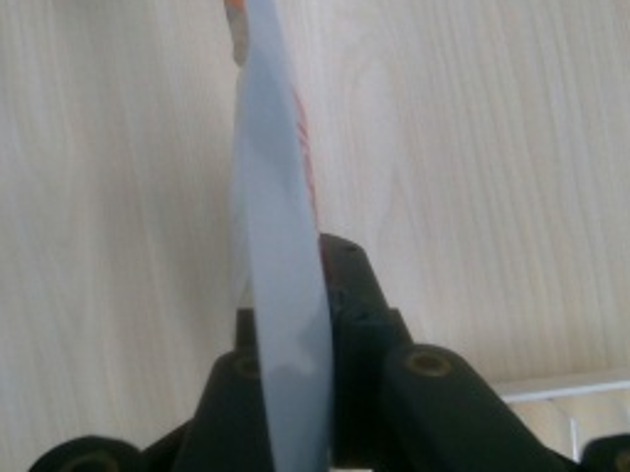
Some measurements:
measured depth of the surface at x=604, y=269 (centimeters)	34.5
distance from camera to the surface at x=380, y=367 (centimeters)	8.1
the surface at x=360, y=293 distance from lens (centimeters)	9.1
measured depth of the surface at x=237, y=401 (centimeters)	6.6
